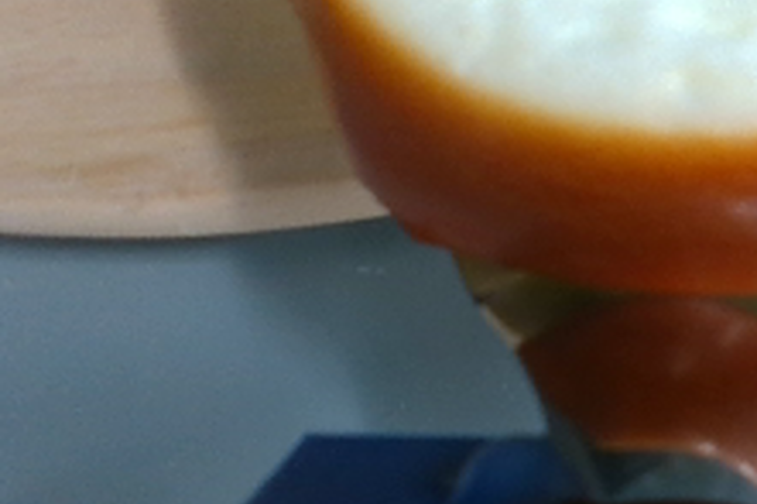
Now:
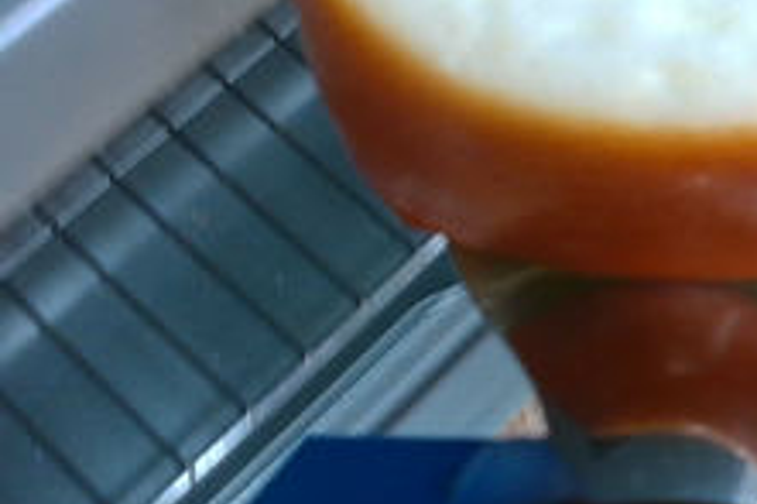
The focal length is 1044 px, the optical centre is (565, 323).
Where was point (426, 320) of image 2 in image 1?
out of view
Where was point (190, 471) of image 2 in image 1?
out of view
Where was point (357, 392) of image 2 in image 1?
out of view
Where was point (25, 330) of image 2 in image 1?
out of view
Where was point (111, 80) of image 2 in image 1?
out of view
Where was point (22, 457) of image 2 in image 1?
out of view
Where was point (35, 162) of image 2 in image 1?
out of view
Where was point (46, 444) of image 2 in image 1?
out of view
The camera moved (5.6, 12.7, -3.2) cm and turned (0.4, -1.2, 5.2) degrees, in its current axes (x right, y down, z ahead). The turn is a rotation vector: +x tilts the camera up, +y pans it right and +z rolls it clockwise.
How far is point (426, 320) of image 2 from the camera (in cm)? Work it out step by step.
In image 1: out of view, so can't triangulate
Estimated depth ≈ 28.3 cm
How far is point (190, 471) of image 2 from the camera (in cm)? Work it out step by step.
In image 1: out of view, so can't triangulate
Estimated depth ≈ 23.8 cm
